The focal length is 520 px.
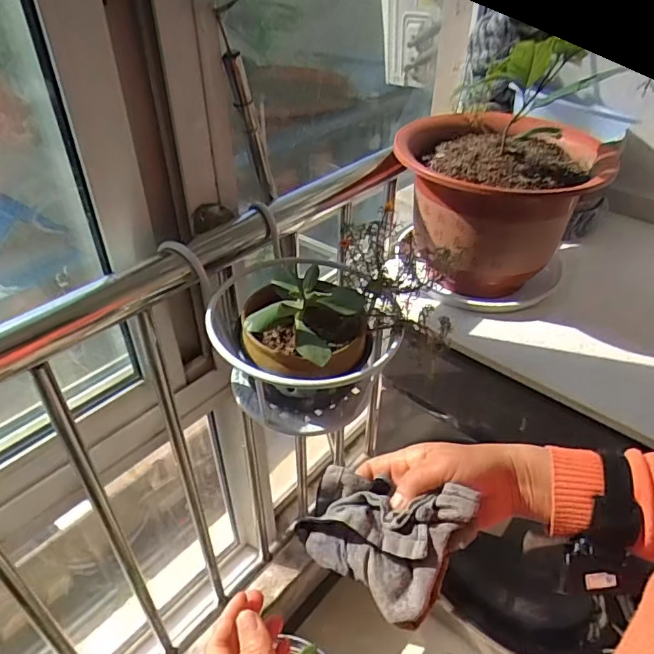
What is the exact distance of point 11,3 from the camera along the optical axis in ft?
1.532

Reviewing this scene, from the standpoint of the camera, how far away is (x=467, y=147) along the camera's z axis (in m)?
0.818

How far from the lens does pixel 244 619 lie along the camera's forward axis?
35.0 cm

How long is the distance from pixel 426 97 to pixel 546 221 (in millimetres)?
411

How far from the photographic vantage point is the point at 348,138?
976mm

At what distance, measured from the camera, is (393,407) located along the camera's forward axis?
4.100 ft

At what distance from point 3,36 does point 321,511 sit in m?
0.530

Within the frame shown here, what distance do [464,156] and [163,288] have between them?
1.623 feet

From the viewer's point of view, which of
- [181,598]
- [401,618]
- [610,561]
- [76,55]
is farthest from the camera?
[181,598]

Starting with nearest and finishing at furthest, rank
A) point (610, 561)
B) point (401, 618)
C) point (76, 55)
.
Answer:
1. point (401, 618)
2. point (610, 561)
3. point (76, 55)

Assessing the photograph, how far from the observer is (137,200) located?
0.598m

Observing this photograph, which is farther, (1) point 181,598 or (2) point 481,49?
(1) point 181,598

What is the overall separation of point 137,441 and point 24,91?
18.11 inches

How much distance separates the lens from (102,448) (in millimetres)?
717

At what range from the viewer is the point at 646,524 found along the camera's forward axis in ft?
1.301

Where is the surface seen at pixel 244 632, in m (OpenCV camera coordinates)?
(-0.055, 0.201, 0.345)

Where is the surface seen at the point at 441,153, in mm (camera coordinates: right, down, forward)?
(179, -271, 815)

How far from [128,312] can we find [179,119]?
283 millimetres

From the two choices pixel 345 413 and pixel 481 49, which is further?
pixel 481 49

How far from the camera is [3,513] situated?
642mm

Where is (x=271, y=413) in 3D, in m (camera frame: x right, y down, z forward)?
(-0.065, 0.102, 0.610)

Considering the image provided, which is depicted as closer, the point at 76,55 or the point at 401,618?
the point at 401,618

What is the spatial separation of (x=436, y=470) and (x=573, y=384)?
40.2cm
